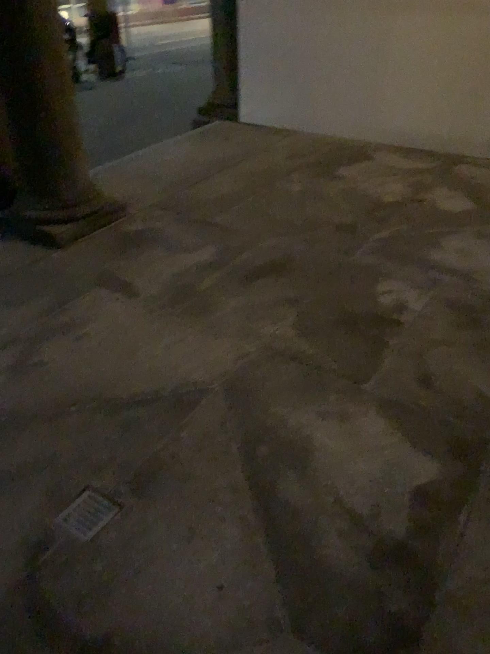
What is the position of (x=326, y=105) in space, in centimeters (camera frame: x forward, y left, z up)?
(493, -75, 196)

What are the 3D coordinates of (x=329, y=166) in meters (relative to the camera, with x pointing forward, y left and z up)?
(4.36, -0.69, 1.24)

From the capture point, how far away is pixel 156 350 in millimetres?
2354

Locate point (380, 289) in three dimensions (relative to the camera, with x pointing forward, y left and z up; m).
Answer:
(2.76, -0.69, 0.16)

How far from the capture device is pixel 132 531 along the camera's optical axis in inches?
63.1

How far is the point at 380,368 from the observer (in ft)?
7.27

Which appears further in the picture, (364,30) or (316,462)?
(364,30)

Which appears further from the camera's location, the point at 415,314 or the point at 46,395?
the point at 415,314

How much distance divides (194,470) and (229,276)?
1.32 m

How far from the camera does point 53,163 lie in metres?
3.10

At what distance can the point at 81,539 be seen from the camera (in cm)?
158

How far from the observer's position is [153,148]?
16.1 ft

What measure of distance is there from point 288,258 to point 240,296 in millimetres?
491

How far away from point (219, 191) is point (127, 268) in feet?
4.10

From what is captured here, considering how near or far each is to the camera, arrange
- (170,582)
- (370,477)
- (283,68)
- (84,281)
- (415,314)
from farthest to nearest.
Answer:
(283,68) → (84,281) → (415,314) → (370,477) → (170,582)

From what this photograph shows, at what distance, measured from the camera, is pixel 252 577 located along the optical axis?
147 centimetres

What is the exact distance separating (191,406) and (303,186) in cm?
242

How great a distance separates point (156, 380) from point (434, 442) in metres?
1.08

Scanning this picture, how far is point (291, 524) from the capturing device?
1.61m

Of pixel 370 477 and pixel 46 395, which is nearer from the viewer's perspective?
pixel 370 477

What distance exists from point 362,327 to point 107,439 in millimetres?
1227

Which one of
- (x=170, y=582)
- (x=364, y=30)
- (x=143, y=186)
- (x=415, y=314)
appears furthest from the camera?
(x=364, y=30)

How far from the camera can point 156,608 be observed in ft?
4.62
